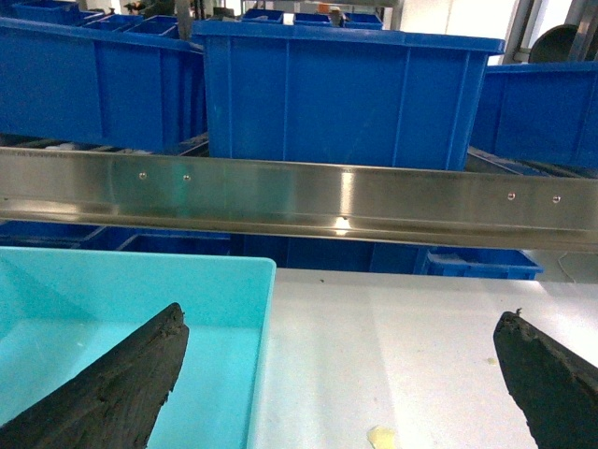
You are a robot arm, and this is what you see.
Operator: From the camera, how far is the small yellowish scrap located at [382, 436]?
Robot: Depth: 355 millimetres.
Operator: Which one is more in the foreground, point [463, 307] or point [283, 388]?
Robot: Looks like point [283, 388].
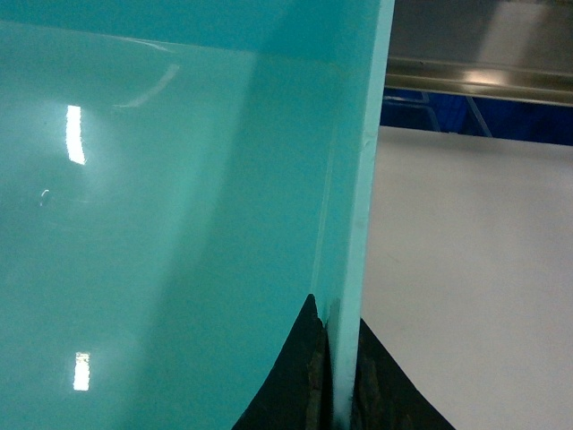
Operator: From the camera, how far is point [532, 371]?
Robot: Depth: 313 millimetres.
Operator: Which one is more in the foreground, point [511, 363] or point [523, 251]?
Robot: Looks like point [511, 363].
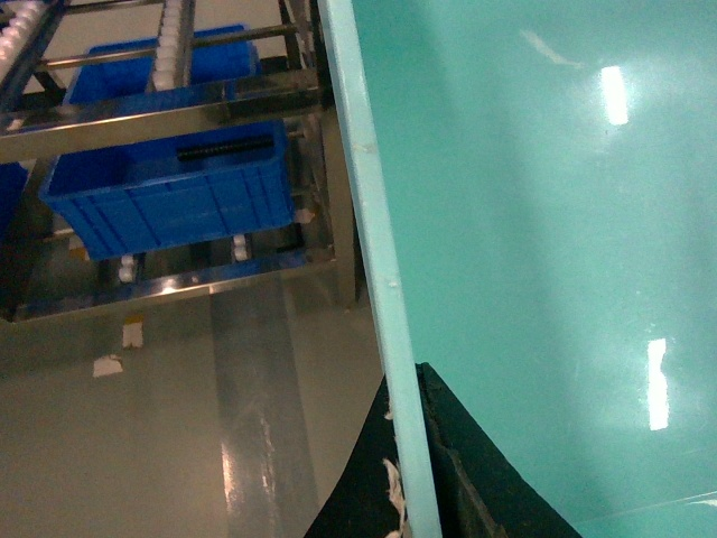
Operator: From the camera, how far is point [406, 352]?
Robot: Depth: 77 millimetres.
Operator: Which one is more in the foreground, point [261, 409] or point [437, 67]?
Robot: Looks like point [437, 67].
